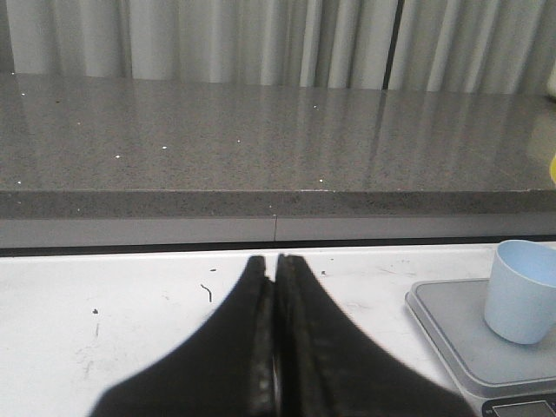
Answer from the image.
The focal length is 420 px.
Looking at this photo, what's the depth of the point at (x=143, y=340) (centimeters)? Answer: 44.7
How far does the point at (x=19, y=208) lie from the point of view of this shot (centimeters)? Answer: 53.5
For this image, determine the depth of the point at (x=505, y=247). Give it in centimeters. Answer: 43.2
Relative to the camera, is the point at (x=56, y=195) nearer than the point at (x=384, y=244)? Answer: yes
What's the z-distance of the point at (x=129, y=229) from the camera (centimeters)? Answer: 57.2
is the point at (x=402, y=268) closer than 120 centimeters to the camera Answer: yes
